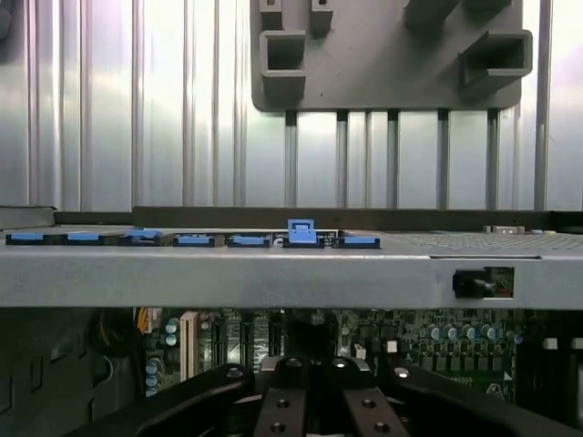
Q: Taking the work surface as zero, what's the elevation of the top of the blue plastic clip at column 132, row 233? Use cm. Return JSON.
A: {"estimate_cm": 14.6}
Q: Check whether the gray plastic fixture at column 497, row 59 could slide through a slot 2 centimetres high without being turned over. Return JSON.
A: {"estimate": false}
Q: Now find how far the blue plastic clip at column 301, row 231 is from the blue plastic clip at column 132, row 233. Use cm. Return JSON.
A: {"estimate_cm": 6.4}
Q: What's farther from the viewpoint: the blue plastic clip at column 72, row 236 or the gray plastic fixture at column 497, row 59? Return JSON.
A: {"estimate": "gray plastic fixture"}
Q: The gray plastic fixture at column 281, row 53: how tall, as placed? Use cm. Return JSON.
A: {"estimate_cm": 4.5}
